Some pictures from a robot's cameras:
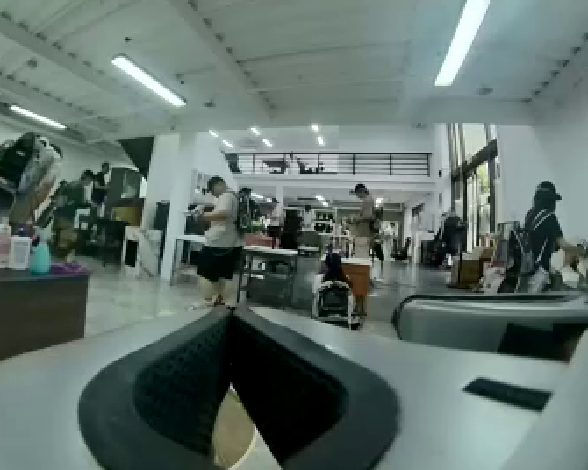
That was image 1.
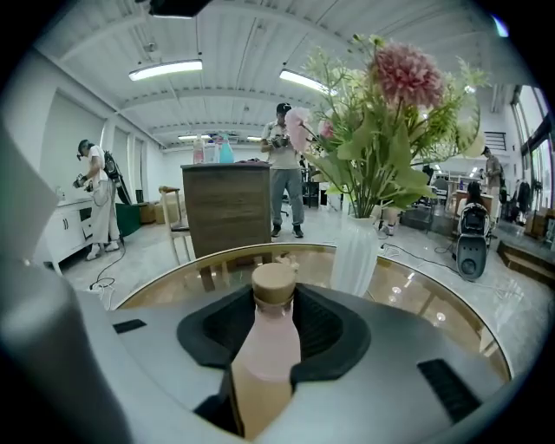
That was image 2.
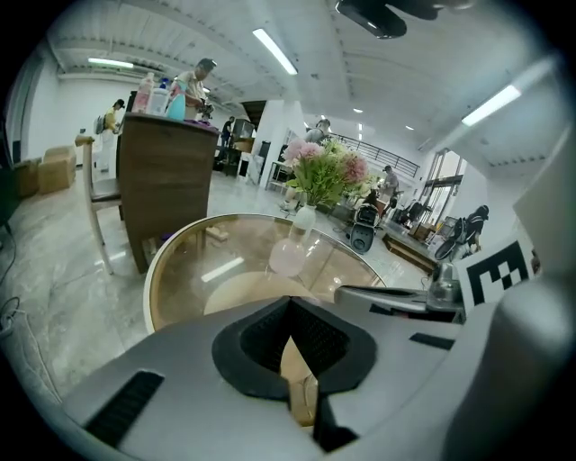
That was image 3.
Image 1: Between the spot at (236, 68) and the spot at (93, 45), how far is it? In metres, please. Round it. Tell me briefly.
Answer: ~1.7 m
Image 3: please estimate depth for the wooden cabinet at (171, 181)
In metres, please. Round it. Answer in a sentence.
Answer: I'd say 0.5 m.
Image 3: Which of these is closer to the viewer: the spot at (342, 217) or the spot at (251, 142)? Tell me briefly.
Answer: Should be the spot at (342, 217).
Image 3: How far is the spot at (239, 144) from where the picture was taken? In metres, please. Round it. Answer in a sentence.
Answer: That's 3.6 m.
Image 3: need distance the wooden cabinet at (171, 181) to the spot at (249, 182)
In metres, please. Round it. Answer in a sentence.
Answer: It's about 3.1 m.
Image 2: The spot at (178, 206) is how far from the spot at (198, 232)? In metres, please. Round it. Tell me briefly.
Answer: About 0.5 m.
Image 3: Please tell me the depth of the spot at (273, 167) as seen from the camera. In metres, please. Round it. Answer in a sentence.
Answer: That's 3.3 m.
